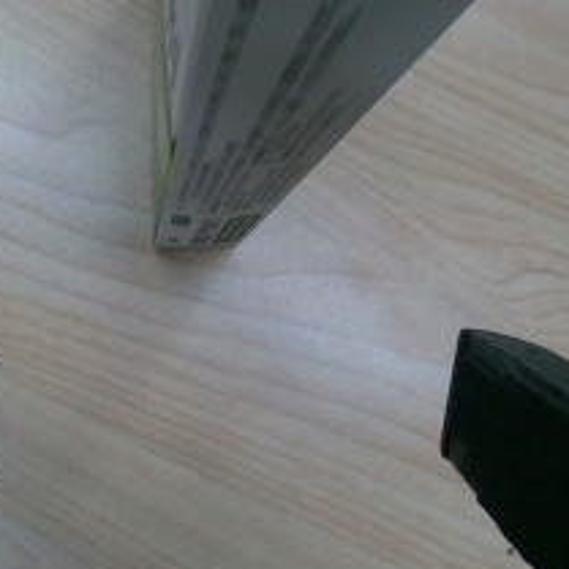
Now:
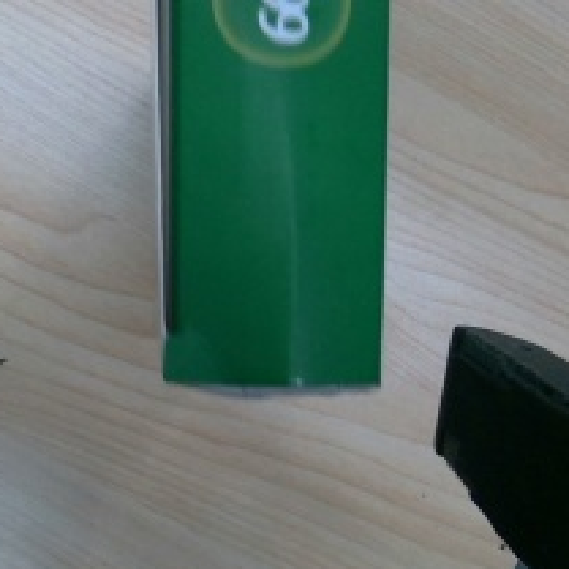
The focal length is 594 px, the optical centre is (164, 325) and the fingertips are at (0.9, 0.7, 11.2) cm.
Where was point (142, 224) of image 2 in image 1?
[138, 129]
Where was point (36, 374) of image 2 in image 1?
[17, 296]
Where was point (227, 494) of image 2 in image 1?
[243, 432]
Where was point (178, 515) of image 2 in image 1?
[186, 459]
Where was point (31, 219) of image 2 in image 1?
[12, 124]
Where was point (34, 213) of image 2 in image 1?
[15, 118]
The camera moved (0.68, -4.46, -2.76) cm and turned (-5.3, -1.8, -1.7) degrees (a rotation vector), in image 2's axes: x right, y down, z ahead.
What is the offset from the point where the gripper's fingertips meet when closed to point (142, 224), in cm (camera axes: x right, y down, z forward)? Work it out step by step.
Match in image 1: (138, 129)
Lens distortion: small
Without the rotation = (138, 129) rotated by (5.3, 1.8, 1.7) degrees = (163, 66)
Parallax in y = 66 - 224 = -158 px
Pixels from centre = 66 - 325 = -259 px
Depth = (focal length * move down - pixels from centre * move ahead) / parallax = (594 * (-4.46) - (-259) * (-2.76)) / (-158) = (-2649.24 - 714.84) / (-158) = -3364.08 / (-158) = 21.3 cm
Right of the camera = (x - centre x) * depth / focal length = (142 - 164) * 21.3 / 594 = -0.8 cm
Down from the camera = (y - centre y) * depth / focal length = (224 - 325) * 21.3 / 594 = -3.6 cm
From the fingertips = (right, down, depth) - fingertips = (-0.8, -3.6, 21.3) - (0.9, 0.7, 11.2) = (-1.7, -4.3, 10.1) cm
Between the fingers? no
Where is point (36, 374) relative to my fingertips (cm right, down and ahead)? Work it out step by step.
Match in image 1: (17, 296)
Lens distortion: small
Without the rotation = (17, 296) rotated by (5.3, 1.8, 1.7) degrees = (37, 237)
Parallax in y = 237 - 374 = -137 px
Pixels from centre = 237 - 325 = -88 px
Depth = (focal length * move down - pixels from centre * move ahead) / parallax = (594 * (-4.46) - (-88) * (-2.76)) / (-137) = (-2649.24 - 242.88) / (-137) = -2892.12 / (-137) = 21.1 cm
Right of the camera = (x - centre x) * depth / focal length = (36 - 164) * 21.1 / 594 = -4.5 cm
Down from the camera = (y - centre y) * depth / focal length = (374 - 325) * 21.1 / 594 = 1.7 cm
From the fingertips = (right, down, depth) - fingertips = (-4.5, 1.7, 21.1) - (0.9, 0.7, 11.2) = (-5.4, 1.0, 9.9) cm
Between the fingers? no
